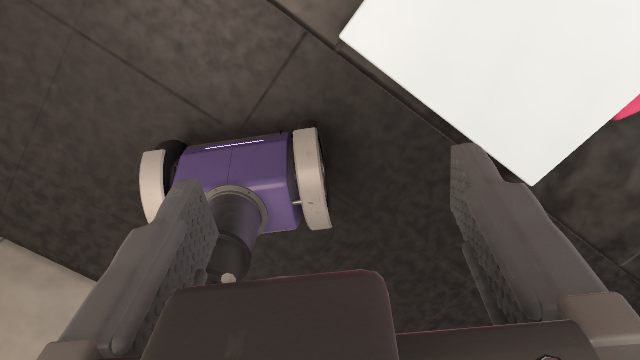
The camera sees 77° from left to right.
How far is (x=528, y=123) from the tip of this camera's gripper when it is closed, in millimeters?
418

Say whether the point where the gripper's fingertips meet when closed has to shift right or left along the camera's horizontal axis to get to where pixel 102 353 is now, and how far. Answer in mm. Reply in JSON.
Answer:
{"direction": "left", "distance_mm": 53}

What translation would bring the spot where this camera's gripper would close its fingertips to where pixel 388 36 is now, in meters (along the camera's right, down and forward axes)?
(0.073, -0.163, 0.284)

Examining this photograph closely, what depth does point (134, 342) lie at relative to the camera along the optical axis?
0.102 metres

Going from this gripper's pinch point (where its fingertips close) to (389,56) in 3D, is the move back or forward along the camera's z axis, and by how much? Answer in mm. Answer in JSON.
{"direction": "forward", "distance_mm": 295}

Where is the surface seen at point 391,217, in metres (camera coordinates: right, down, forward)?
(0.284, 0.149, 1.601)

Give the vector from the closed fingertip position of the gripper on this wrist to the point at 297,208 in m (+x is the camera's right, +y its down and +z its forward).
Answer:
(-0.072, 0.083, 1.079)

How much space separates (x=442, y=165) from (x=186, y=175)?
35.41 inches

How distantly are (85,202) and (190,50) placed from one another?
770mm

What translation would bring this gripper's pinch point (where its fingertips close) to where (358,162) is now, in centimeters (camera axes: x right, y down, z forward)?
(14.0, -6.9, 132.9)

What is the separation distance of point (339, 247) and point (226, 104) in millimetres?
733

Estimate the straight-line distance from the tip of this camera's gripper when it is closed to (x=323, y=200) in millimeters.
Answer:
992

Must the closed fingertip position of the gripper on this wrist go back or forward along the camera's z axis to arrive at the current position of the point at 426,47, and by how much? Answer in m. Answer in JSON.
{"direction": "forward", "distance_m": 0.289}

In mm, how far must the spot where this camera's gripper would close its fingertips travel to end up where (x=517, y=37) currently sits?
387

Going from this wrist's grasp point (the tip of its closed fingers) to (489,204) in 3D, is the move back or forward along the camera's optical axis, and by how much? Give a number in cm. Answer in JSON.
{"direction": "back", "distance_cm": 4.5}

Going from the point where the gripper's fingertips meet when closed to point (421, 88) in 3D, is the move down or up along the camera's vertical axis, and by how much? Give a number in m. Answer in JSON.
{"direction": "up", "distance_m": 0.111}

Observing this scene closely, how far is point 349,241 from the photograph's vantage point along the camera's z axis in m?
1.660

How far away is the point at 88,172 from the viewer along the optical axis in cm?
152.2

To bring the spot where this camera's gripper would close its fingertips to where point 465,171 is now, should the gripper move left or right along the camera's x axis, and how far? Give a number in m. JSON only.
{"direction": "right", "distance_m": 0.045}

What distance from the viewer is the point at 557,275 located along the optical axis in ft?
0.287
